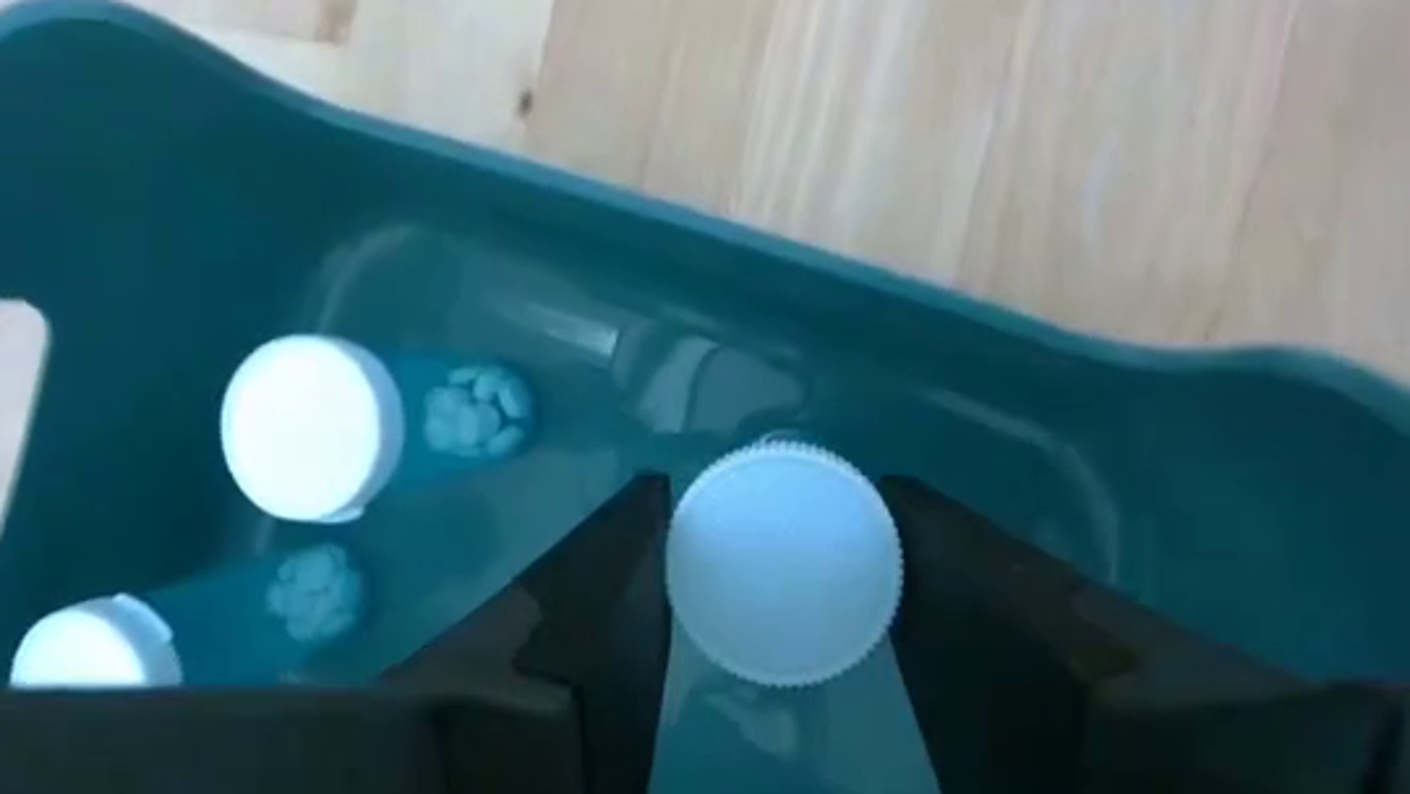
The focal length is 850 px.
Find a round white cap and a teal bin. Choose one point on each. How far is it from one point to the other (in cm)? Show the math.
Round white cap: at (784, 555), depth ≈ 9.0 cm
Teal bin: at (129, 189), depth ≈ 13.6 cm
Difference across the image ≈ 11.3 cm
Depth difference = 13.6 − 9.0 = 4.6 cm
Straight-line distance = √(difference across the image² + depth difference²) = √(11.3² + 4.6²) = 12.2 cm
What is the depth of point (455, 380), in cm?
16.7
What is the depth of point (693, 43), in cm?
17.2
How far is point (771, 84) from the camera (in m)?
0.169
